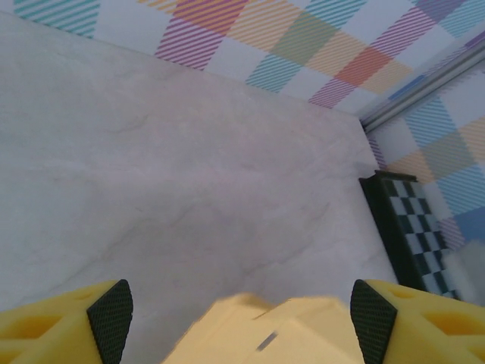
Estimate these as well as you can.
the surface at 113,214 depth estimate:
32.8 centimeters
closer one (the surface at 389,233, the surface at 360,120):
The surface at 389,233
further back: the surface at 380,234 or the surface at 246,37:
The surface at 380,234
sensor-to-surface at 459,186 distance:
65.3 centimeters
